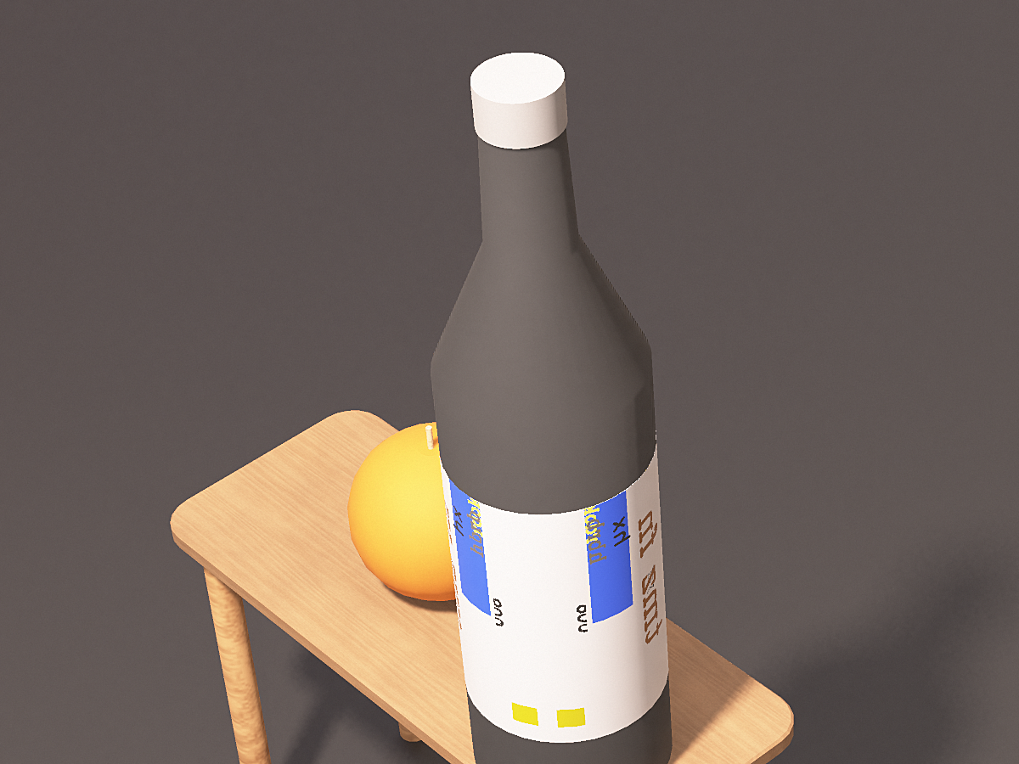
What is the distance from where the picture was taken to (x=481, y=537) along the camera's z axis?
99.9cm

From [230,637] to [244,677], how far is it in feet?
0.084

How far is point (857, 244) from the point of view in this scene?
1.646 meters

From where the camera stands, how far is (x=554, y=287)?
0.947m

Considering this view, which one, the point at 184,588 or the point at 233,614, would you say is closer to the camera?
the point at 233,614

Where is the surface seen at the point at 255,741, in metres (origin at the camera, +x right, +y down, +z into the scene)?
(-0.113, 0.159, 1.282)

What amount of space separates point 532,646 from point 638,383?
0.111 meters

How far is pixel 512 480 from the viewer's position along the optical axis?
974mm

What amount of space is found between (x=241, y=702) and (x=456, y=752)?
188mm

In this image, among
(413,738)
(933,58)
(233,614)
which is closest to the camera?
(233,614)

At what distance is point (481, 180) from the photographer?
3.070 ft

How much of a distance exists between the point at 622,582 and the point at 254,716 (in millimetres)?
313

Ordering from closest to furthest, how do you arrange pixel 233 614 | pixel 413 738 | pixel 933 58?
pixel 233 614 < pixel 413 738 < pixel 933 58

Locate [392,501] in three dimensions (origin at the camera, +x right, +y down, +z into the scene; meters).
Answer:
(-0.046, 0.047, 1.133)

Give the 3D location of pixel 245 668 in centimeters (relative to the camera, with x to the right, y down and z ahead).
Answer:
(-11.4, 12.4, 125.5)

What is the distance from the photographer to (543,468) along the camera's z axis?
38.12 inches

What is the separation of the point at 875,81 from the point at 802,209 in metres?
0.142

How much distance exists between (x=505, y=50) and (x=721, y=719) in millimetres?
807

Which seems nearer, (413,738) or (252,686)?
(252,686)

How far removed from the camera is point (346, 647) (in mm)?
1155

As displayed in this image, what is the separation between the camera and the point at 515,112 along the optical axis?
907 millimetres

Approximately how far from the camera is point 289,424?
5.104 ft
